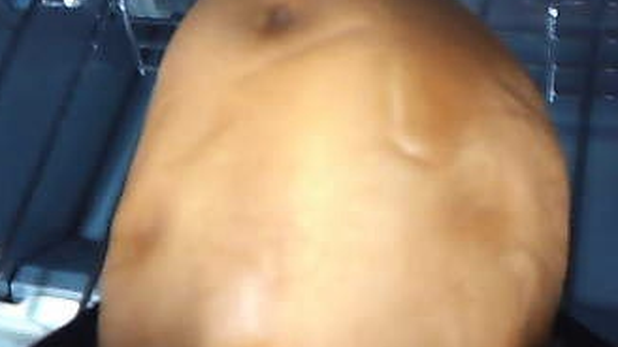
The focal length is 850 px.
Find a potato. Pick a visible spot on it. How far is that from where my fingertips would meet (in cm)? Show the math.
Where the fingertips would meet: at (332, 312), depth ≈ 13.4 cm
Potato: at (330, 266), depth ≈ 8.3 cm
Ahead = object depth − fingertip depth = 8.3 − 13.4 = -5.1 cm
Right of the fingertips ≈ 0.0 cm
Down from the fingertips ≈ -1.4 cm
Total distance = √(ahead² + right² + down²) = √((-5.1)² + 0.0² + (-1.4)²) = 5.3 cm
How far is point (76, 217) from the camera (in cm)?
22.9
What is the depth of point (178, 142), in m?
0.09
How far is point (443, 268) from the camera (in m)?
0.09
